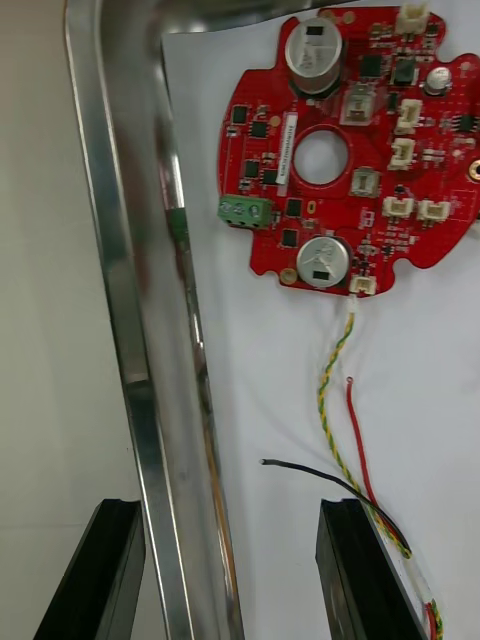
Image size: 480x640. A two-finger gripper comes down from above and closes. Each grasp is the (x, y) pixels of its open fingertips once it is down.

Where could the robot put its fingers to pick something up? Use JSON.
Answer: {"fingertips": [[255, 78], [378, 45]]}

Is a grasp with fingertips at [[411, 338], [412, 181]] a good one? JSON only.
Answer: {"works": false, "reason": "misses"}

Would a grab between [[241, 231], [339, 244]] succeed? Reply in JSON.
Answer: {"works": false, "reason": "finger_hits_object"}

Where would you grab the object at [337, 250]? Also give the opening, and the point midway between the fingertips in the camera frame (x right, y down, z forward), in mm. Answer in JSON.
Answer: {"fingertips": [[266, 328], [384, 185]], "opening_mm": 62, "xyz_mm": [31, -20, 135]}

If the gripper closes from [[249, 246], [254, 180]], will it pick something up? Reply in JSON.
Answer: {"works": true}

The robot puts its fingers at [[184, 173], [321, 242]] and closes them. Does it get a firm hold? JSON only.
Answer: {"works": false, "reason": "blocked"}

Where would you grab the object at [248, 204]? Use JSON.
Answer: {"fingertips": [[244, 260], [251, 166]]}

